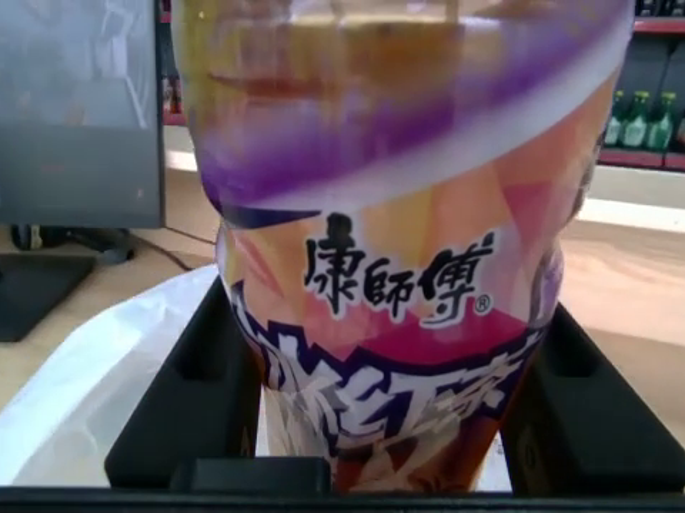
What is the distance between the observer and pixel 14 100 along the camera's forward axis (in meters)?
0.457

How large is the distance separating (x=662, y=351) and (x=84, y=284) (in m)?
0.673

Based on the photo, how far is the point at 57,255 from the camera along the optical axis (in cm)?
62.1

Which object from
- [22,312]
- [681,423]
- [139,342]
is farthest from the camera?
[22,312]

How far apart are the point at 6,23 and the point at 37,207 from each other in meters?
0.178

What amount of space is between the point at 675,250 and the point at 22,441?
555mm

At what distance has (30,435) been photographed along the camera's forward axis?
0.190m

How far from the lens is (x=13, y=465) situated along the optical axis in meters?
0.180

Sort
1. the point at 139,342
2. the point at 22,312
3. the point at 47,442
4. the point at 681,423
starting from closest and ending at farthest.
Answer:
1. the point at 47,442
2. the point at 139,342
3. the point at 681,423
4. the point at 22,312

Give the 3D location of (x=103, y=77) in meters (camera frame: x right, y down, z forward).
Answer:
(-0.233, -0.174, 0.449)

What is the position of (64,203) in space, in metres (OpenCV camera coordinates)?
(-0.287, -0.055, 0.476)

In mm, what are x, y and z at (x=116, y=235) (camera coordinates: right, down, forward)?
(-328, -29, 670)

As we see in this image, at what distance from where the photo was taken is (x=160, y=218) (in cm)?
48.1

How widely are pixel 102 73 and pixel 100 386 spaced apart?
35.5 centimetres

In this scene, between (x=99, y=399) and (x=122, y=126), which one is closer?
(x=99, y=399)

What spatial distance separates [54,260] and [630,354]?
2.288 feet

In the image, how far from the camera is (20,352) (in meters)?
0.462

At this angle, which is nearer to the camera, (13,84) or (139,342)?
(139,342)

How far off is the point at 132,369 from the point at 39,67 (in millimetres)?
373

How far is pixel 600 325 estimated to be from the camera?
0.531m

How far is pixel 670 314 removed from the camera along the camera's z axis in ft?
1.653

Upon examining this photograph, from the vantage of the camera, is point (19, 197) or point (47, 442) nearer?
point (47, 442)

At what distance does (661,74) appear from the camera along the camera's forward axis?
165.4 cm
